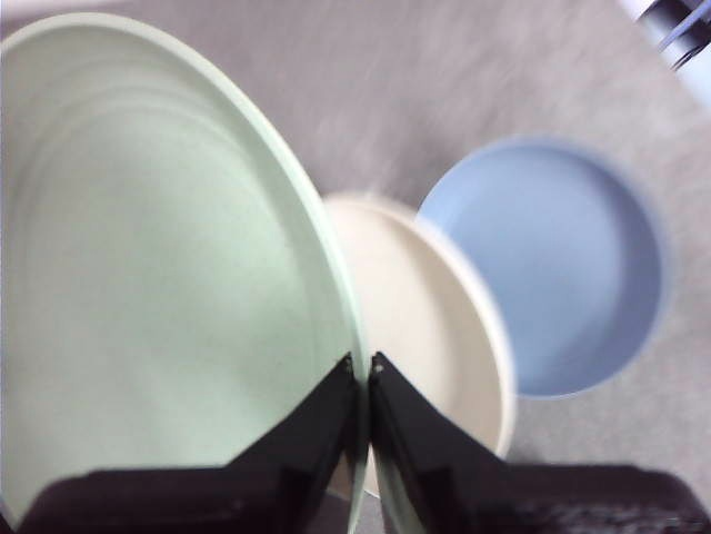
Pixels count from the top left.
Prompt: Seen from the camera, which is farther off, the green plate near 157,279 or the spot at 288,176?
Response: the green plate near 157,279

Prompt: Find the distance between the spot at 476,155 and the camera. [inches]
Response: 15.2 inches

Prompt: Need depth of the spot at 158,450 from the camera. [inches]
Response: 7.3 inches

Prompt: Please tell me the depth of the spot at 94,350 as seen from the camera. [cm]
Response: 18.9 centimetres

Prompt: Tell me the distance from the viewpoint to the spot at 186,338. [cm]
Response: 17.5 centimetres

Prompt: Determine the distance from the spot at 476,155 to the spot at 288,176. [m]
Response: 0.288 metres

